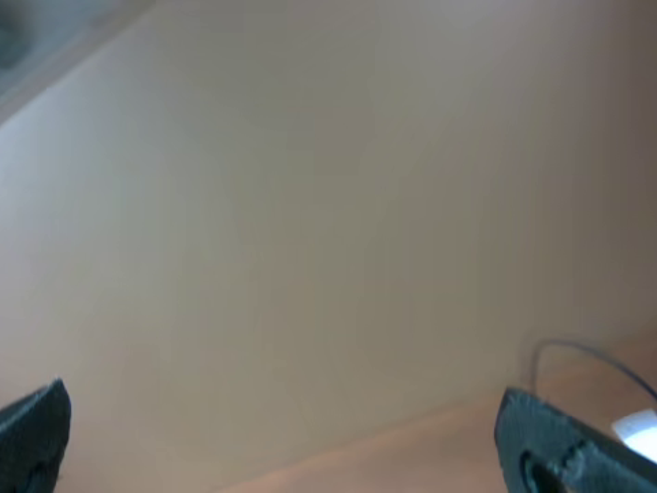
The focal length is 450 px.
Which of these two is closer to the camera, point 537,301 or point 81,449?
point 537,301

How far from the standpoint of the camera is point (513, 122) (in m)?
0.59

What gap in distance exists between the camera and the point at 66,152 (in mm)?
663

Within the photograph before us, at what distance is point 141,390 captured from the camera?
0.76 meters

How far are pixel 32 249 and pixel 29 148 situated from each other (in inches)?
6.83

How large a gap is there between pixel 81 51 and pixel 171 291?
1.270 feet

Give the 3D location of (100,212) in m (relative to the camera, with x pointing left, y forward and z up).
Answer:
(0.369, 0.682, 0.054)

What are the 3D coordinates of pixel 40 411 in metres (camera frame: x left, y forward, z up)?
(0.054, 0.078, -0.031)

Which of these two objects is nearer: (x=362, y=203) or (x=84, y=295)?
(x=362, y=203)

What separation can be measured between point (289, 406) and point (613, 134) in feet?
1.96

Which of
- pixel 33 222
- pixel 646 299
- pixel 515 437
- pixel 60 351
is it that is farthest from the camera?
pixel 60 351

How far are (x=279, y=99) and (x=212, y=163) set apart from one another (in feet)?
0.44

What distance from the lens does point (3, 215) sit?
2.315 ft

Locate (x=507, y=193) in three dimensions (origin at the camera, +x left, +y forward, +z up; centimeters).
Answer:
(-23.4, 61.2, 7.0)

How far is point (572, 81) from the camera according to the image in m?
0.57

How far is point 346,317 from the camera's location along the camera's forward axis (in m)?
0.68

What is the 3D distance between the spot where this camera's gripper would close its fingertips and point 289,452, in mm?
735

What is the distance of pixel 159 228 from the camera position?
676 millimetres

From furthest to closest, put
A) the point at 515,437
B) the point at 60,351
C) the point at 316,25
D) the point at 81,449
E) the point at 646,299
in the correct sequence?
1. the point at 81,449
2. the point at 60,351
3. the point at 646,299
4. the point at 316,25
5. the point at 515,437

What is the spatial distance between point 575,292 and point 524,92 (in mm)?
276

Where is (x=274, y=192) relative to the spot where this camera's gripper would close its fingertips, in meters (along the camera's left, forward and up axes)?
(0.070, 0.547, 0.113)

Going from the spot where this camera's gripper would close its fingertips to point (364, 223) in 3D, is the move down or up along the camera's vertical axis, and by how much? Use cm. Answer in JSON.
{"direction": "up", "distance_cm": 6.7}

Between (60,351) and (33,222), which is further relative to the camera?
(60,351)

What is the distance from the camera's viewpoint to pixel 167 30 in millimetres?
597

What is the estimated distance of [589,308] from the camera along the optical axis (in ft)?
2.10

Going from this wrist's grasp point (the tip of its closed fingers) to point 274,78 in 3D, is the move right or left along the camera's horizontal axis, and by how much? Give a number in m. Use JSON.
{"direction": "left", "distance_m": 0.065}

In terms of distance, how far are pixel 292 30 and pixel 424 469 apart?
60.1 cm
